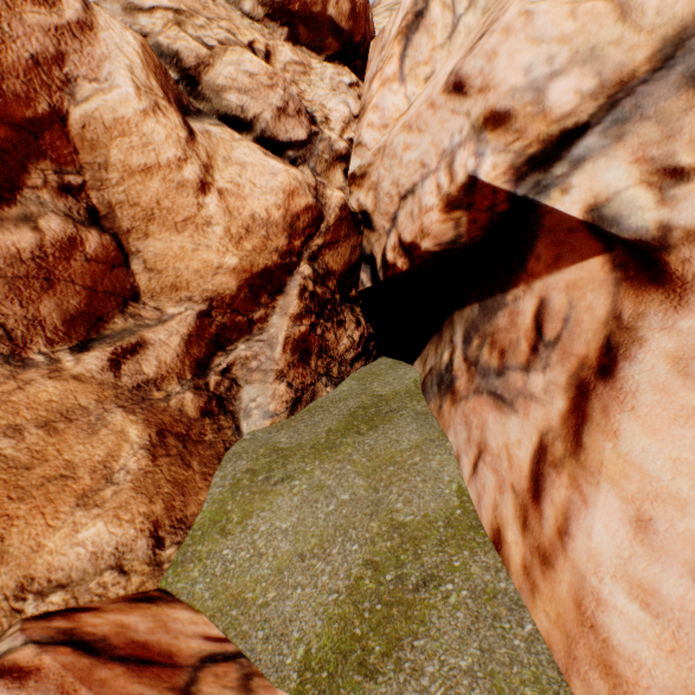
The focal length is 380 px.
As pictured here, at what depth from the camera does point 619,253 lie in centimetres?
386

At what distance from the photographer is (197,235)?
22.2 ft

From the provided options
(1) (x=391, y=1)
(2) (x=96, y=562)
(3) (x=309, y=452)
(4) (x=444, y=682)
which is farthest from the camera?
(1) (x=391, y=1)

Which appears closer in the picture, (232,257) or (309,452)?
(232,257)

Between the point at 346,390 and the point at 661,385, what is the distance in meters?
7.65

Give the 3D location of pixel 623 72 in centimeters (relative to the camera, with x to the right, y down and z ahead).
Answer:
(288, -286, 401)

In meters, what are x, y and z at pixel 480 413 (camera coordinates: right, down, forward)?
(2.18, 1.09, 6.19)

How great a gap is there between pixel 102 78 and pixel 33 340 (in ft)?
12.7

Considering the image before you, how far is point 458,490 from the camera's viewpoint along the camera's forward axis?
20.1 feet

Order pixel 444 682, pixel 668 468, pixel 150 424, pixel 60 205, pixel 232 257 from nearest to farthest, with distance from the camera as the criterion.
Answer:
1. pixel 668 468
2. pixel 444 682
3. pixel 60 205
4. pixel 150 424
5. pixel 232 257

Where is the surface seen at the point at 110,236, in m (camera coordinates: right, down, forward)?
(-3.91, -1.83, 6.30)

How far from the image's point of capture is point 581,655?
349 cm

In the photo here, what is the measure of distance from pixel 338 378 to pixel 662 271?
7.95 m

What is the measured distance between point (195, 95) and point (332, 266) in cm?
423

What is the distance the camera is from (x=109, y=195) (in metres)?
6.13

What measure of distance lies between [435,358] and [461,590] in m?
5.16

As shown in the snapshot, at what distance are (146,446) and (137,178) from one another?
436 centimetres

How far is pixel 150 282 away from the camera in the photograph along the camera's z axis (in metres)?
6.94

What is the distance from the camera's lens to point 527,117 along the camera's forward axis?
477 centimetres

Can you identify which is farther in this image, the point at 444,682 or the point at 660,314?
the point at 444,682

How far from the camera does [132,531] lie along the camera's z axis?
217 inches

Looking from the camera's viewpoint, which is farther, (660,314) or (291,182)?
(291,182)

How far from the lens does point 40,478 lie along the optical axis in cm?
498
